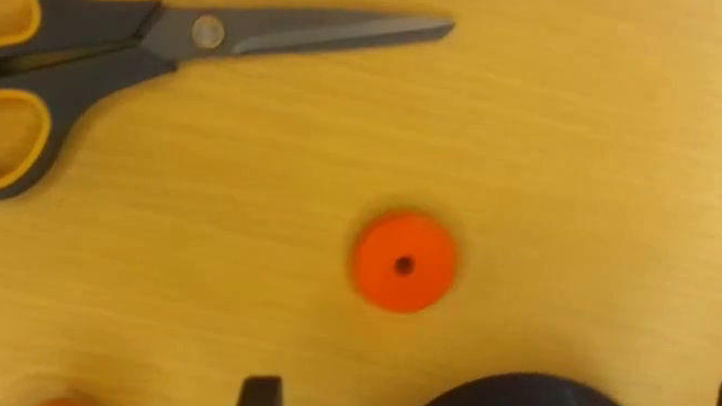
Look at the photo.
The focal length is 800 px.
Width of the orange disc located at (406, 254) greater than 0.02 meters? yes
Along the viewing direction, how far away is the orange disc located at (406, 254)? 0.290 meters
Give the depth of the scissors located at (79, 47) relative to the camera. 0.268 meters
